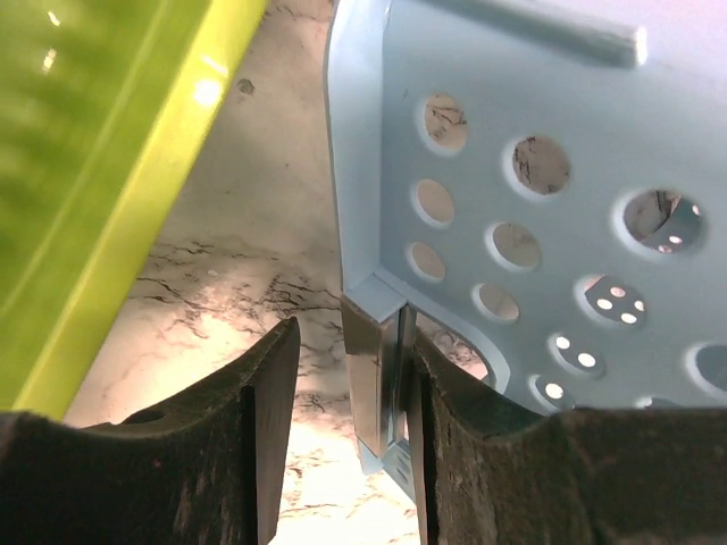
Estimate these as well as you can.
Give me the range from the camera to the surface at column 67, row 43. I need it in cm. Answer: Roughly 12.6cm.
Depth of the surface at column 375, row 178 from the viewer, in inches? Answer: It's about 4.1in away.
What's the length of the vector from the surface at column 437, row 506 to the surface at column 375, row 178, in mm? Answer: I'd say 70mm.
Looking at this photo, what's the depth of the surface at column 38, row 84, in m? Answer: Around 0.126m.
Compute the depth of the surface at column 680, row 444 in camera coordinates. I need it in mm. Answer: Roughly 32mm from the viewpoint.
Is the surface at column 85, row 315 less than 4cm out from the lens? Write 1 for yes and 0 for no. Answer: 0
